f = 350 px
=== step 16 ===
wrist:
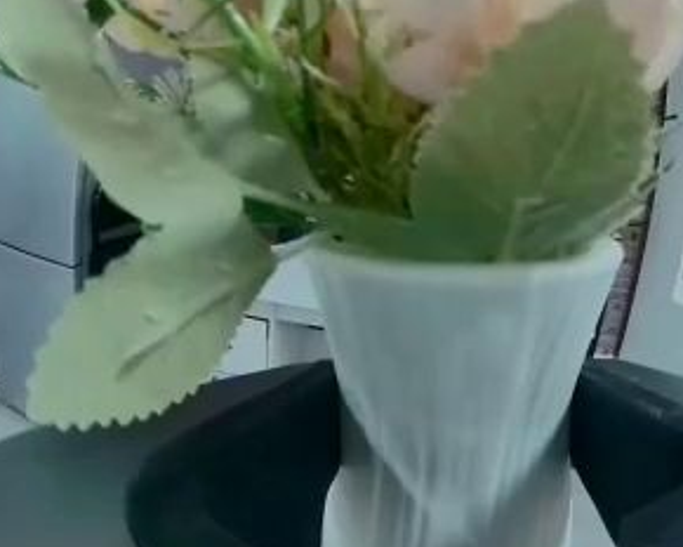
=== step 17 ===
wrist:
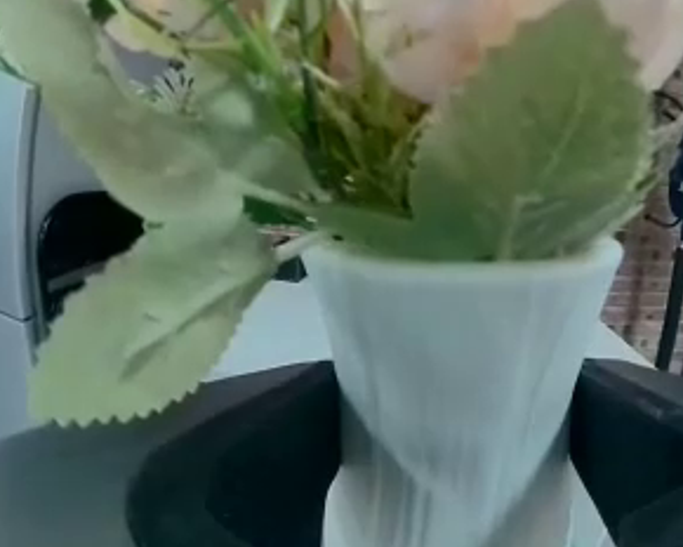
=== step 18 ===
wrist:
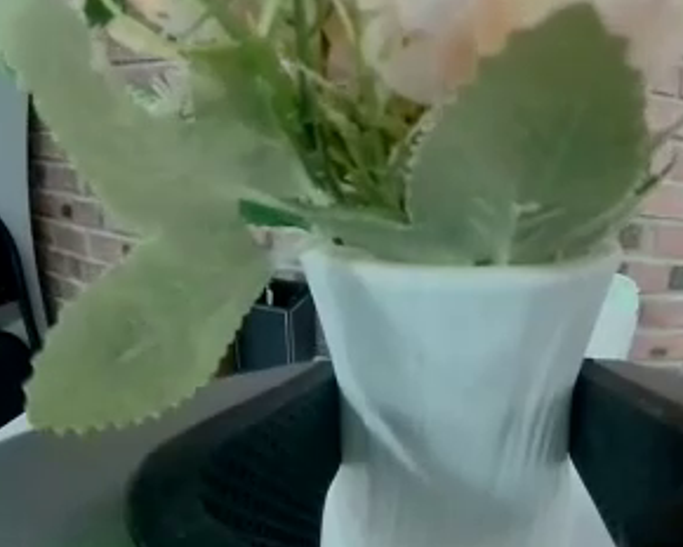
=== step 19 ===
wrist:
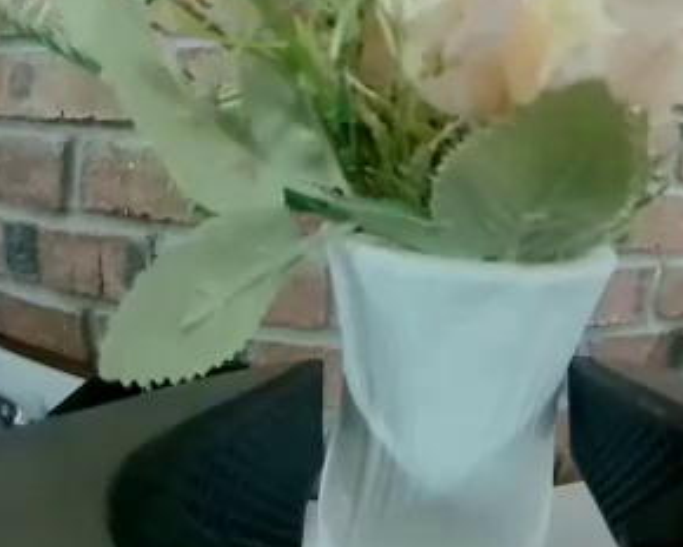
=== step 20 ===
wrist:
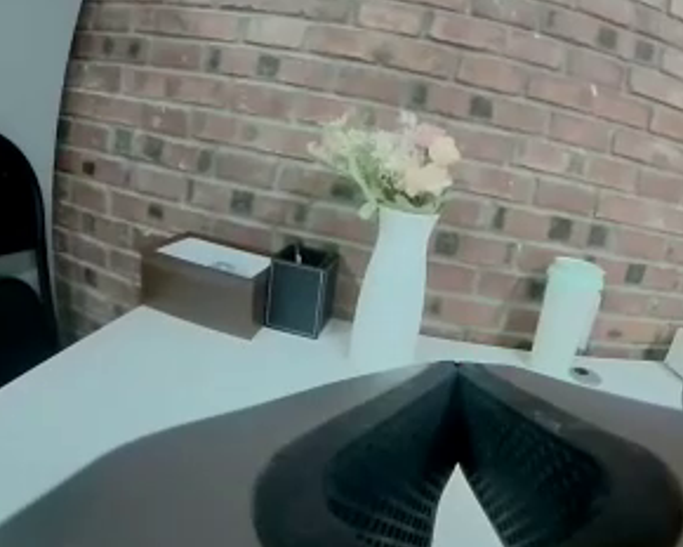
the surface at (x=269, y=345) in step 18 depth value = 48.7 cm
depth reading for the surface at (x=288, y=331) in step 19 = 23.6 cm
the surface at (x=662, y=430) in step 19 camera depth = 4.5 cm
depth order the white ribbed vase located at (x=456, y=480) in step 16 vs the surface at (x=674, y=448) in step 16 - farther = the white ribbed vase located at (x=456, y=480) in step 16
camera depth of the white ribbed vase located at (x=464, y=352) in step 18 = 6.0 cm
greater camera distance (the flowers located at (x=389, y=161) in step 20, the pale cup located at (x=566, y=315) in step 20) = the pale cup
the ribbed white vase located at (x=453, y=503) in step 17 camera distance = 7.7 cm
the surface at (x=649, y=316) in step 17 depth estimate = 102.1 cm
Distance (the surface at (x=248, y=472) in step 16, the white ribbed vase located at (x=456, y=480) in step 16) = 4.2 cm
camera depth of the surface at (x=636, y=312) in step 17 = 102.8 cm
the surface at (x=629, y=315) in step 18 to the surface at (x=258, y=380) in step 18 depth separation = 24.2 cm
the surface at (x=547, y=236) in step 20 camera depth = 52.8 cm
